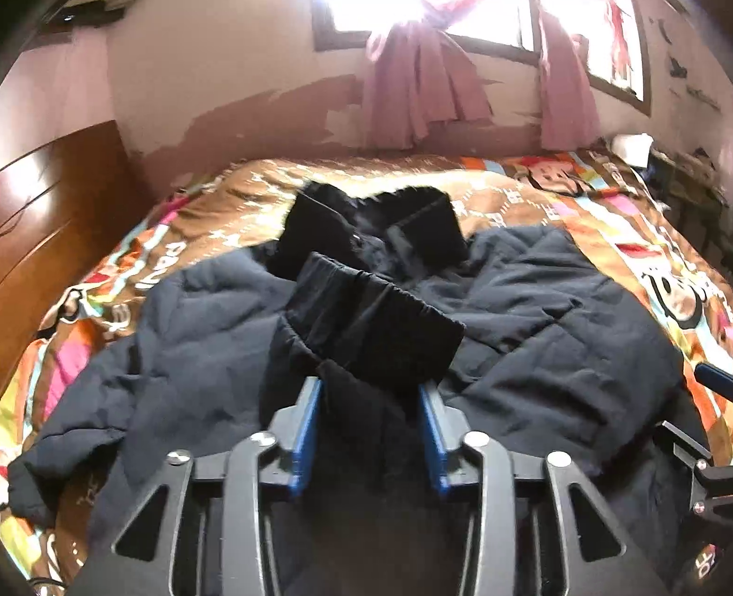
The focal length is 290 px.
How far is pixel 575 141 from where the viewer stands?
2.769 feet

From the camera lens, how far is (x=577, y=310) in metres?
0.194

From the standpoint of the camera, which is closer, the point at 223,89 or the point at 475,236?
the point at 475,236

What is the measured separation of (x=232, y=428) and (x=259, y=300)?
123mm

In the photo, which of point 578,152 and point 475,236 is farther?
point 578,152

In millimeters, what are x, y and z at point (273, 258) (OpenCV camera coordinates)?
(-106, -45, 314)

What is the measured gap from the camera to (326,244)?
309 millimetres

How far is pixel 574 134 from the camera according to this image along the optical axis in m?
0.828

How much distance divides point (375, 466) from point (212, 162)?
1.209m

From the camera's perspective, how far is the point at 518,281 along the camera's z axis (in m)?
0.249

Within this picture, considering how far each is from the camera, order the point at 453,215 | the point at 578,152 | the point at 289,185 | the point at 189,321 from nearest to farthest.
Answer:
1. the point at 189,321
2. the point at 453,215
3. the point at 289,185
4. the point at 578,152

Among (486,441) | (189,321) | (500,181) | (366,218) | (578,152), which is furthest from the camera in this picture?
(578,152)

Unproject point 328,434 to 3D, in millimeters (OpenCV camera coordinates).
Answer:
(-16, 58, 112)

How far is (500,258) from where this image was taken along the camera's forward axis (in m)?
0.305

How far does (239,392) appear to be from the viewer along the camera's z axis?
0.606 feet

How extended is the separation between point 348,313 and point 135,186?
1.284 meters

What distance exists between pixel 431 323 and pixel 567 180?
103.4cm

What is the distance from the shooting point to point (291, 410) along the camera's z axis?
3.54 inches

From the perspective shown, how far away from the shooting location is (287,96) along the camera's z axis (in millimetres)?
832

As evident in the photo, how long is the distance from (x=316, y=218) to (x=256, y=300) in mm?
114

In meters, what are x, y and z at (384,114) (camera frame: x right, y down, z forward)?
(0.062, -0.626, 0.837)

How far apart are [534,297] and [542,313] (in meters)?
0.023
